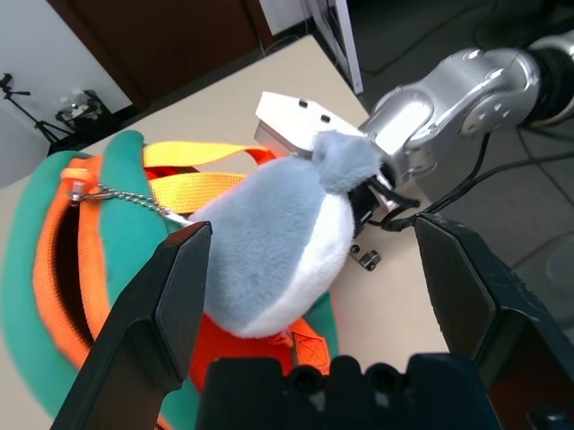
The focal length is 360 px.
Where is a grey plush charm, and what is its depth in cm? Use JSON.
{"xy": [270, 252], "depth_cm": 14.3}
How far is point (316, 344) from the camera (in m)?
0.269
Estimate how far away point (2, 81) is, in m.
1.926
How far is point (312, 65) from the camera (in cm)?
62.0
